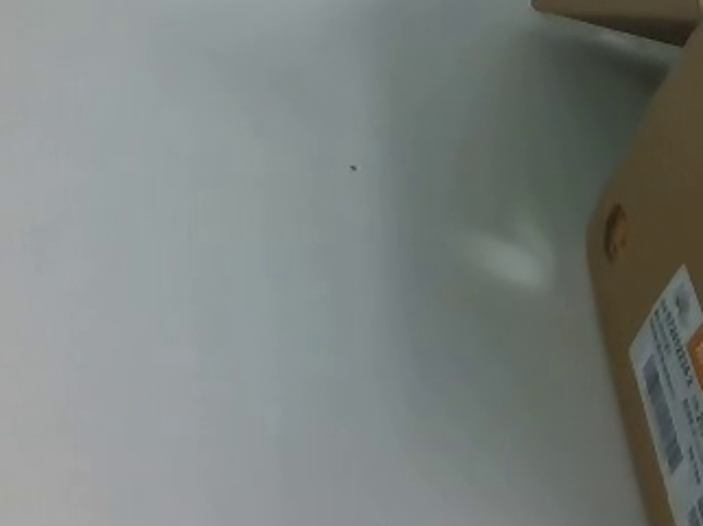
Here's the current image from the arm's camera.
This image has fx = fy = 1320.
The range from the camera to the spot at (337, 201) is 0.55 metres.
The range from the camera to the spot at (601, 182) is 0.63 metres.
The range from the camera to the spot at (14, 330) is 0.44 metres.
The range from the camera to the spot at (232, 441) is 0.45 metres.
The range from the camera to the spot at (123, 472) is 0.42 metres.
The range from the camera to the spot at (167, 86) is 0.56 metres.
